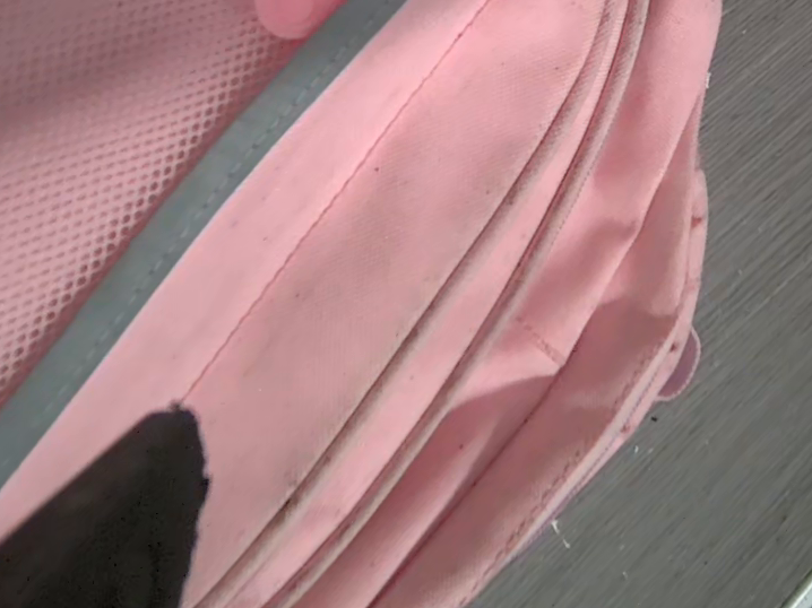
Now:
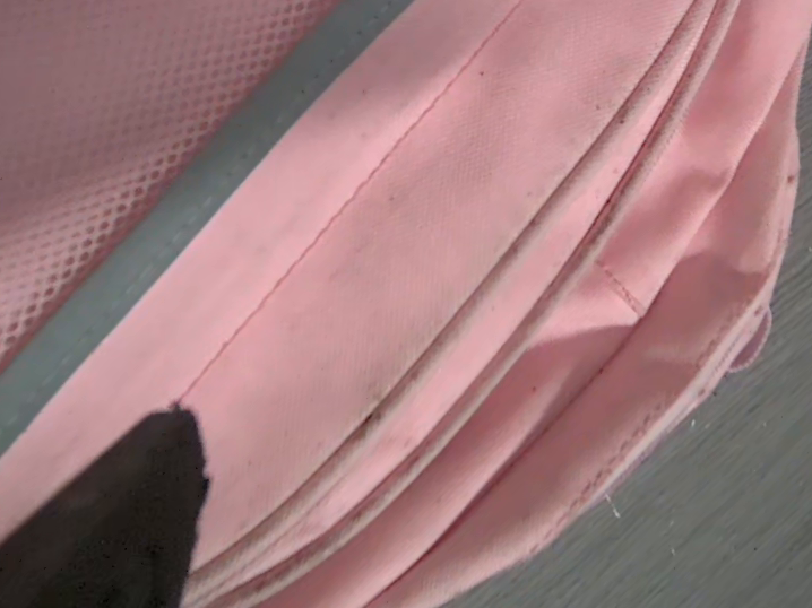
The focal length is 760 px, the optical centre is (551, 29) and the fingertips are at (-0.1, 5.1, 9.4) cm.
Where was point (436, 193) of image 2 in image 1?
[340, 285]
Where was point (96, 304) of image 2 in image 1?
[16, 425]
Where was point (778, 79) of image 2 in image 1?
[676, 132]
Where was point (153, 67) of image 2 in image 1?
[56, 199]
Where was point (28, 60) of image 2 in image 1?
out of view
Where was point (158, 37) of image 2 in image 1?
[60, 171]
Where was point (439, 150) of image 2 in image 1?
[340, 245]
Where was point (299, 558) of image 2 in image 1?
out of view
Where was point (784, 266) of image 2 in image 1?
[705, 297]
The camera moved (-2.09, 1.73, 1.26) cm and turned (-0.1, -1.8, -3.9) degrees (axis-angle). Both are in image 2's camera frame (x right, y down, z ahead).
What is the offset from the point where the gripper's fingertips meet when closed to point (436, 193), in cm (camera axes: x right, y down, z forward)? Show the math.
Same point in image 1: (340, 285)
Lens distortion: small
Without the rotation = (340, 285) rotated by (0.1, 1.8, 3.9) degrees = (349, 267)
Parallax in x = 349 − 436 = -87 px
Pixels from centre = 349 − 551 = -202 px
Depth = (focal length × move right − pixels from centre × move ahead) / parallax = (760 × (-2.09) − (-202) × 1.26) / (-87) = (-1588.4 − (-254.52)) / (-87) = -1333.88 / (-87) = 15.3 cm
Right of the camera ≈ -2.3 cm
Down from the camera ≈ 3.1 cm
Offset = (right, down, depth) − fingertips = (-2.3, 3.1, 15.3) − (-0.1, 5.1, 9.4) = (-2.2, -2.0, 5.9) cm
Between the fingers? no
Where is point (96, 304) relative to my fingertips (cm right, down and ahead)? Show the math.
Same point in image 1: (16, 425)
Lens distortion: small, but non-square pixels can throw off triangulation
Estimated depth ≈ 13.1 cm
Right of the camera ≈ -7.9 cm
Down from the camera ≈ 4.5 cm
Offset = (right, down, depth) − fingertips = (-7.9, 4.5, 13.1) − (-0.1, 5.1, 9.4) = (-7.8, -0.6, 3.7) cm
Between the fingers? no
